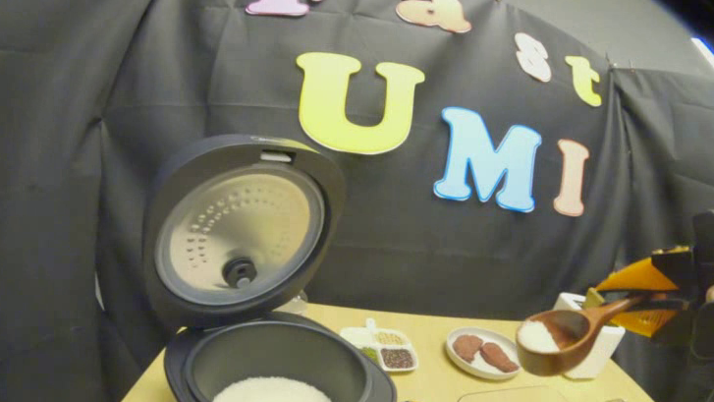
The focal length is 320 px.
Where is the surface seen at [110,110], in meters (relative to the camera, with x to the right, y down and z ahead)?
(-0.651, -0.335, 0.639)

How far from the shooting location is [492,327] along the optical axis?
0.817m

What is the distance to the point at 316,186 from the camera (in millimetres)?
360

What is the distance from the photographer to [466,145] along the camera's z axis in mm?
852

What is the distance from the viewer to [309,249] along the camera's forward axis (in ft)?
1.394

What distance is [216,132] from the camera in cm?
74.4

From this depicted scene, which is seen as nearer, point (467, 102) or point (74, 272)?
point (74, 272)

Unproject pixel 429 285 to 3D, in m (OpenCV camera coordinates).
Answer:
(0.221, 0.276, 0.884)

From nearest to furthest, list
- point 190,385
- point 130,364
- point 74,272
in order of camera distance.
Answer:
point 190,385
point 74,272
point 130,364

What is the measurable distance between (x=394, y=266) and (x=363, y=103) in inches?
20.27

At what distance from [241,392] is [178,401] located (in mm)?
145

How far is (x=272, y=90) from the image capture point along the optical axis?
769 millimetres

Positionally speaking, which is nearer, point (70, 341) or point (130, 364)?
point (70, 341)

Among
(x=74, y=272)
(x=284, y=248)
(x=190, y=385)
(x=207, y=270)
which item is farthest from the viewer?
(x=74, y=272)

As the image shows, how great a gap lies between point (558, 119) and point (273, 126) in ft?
2.950

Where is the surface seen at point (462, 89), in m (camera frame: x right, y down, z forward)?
(0.304, -0.376, 0.825)

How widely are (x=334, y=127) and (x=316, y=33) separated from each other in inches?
12.99

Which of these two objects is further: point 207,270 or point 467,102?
point 467,102

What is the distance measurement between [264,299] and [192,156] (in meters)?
0.252

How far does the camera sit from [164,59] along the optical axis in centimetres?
67.0

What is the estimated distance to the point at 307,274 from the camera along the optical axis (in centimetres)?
43.5

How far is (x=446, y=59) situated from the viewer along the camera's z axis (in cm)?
81.1

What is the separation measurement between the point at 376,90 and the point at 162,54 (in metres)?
0.606
